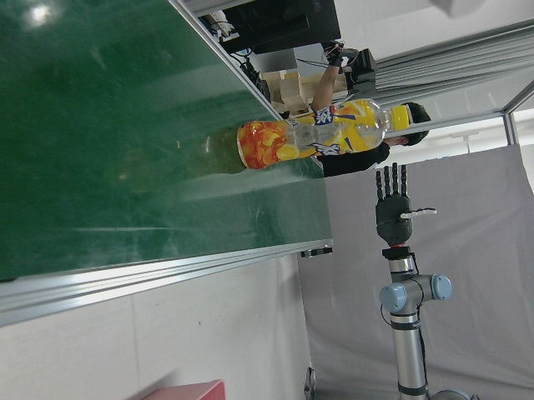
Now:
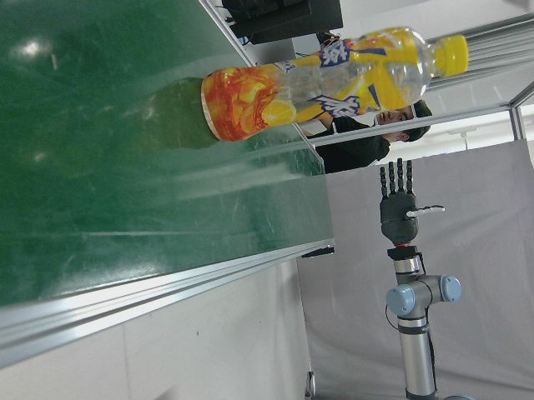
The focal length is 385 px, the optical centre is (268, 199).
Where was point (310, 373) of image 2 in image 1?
[310, 369]
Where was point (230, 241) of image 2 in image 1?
[224, 236]
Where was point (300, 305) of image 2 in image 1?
[301, 303]
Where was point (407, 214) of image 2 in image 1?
[401, 216]
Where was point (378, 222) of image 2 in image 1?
[374, 223]
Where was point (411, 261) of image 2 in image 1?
[405, 261]
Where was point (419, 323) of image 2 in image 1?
[410, 320]
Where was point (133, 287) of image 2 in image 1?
[144, 267]
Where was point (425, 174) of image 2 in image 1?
[422, 177]
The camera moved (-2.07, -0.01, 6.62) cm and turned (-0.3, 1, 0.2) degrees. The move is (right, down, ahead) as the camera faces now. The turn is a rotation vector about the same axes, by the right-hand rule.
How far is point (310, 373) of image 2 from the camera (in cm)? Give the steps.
In image 1: (310, 369)
Lens distortion: small
Corrected for the turn = (310, 369) rotated by (0.3, -1, -0.2) degrees = (304, 366)
Parallax in y = 366 − 373 = -7 px, too small to triangulate
Depth ≈ 149.4 cm
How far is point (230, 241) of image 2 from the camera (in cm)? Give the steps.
In image 1: (224, 236)
Lens distortion: small
Corrected for the turn = (224, 236) rotated by (0.3, -1, -0.2) degrees = (217, 234)
Parallax in x = 217 − 230 = -13 px
Pixels from centre = 217 − 268 = -51 px
Depth = (focal length × move right − pixels from centre × move ahead) ÷ parallax = (385 × (-2.07) − (-51) × 6.62) ÷ (-13) = (-796.95 − (-337.62)) ÷ (-13) = -459.33 ÷ (-13) = 35.3 cm
